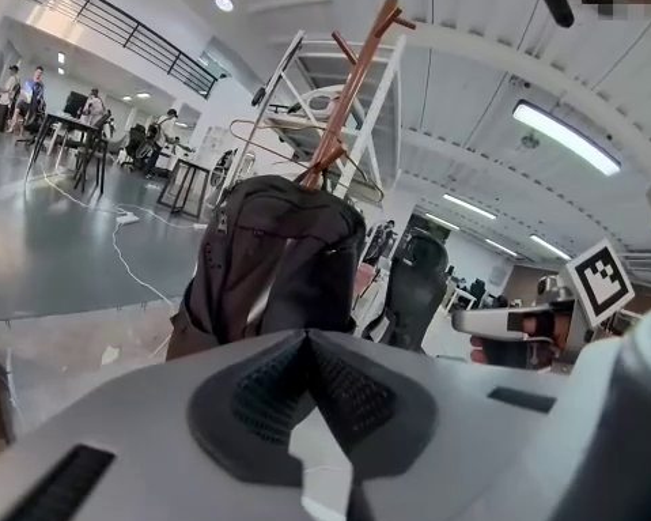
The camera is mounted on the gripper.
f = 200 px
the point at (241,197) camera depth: 28.1 cm
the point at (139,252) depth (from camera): 118.5 cm
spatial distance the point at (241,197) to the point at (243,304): 16.2 cm
